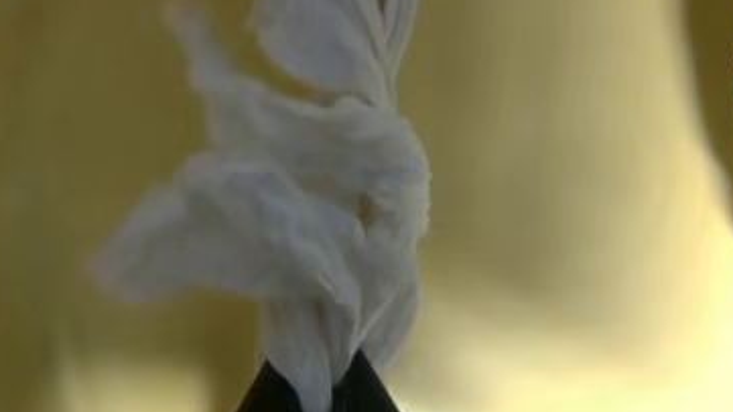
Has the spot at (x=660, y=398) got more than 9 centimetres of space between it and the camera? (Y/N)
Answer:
Y
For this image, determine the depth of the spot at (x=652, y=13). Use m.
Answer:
Close to 0.10 metres.
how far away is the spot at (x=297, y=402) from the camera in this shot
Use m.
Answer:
The spot at (x=297, y=402) sits about 0.08 metres away.
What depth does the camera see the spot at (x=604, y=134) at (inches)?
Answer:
That's 4 inches.
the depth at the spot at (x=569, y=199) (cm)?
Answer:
Its depth is about 10 centimetres.
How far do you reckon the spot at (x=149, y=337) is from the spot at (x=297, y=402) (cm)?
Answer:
I get 3 centimetres.
